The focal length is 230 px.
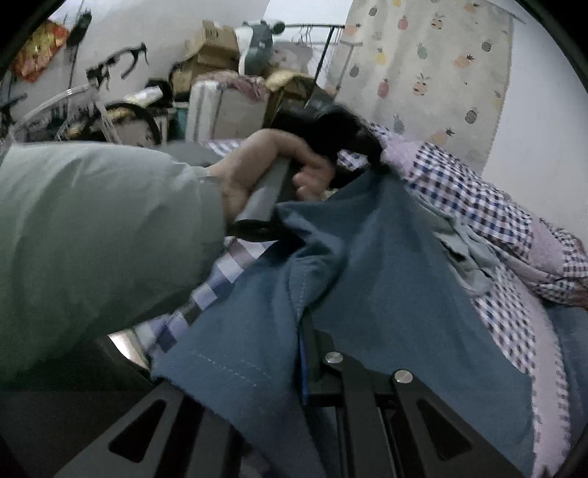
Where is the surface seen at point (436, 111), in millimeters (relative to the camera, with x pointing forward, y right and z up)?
(916, 855, 844)

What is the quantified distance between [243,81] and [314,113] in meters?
1.165

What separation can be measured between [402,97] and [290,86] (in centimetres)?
71.0

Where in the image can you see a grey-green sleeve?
(99, 235)

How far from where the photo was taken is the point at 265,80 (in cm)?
113.3

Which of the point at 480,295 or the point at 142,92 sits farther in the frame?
the point at 142,92

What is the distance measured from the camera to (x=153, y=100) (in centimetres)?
100.3

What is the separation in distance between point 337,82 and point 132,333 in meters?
1.728

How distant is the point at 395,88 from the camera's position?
3.292ft

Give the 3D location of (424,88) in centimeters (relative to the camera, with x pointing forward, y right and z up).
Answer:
(89.0, 80.3, 99.5)

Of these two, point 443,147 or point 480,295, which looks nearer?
point 480,295

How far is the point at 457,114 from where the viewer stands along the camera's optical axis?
838 mm

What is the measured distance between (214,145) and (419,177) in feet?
2.542

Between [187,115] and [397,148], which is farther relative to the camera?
[187,115]

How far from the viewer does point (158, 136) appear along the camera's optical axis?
45.73 inches

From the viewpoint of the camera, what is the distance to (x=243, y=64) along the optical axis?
1.033 meters

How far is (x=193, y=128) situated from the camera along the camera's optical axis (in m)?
1.115

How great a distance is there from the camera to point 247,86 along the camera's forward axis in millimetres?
986
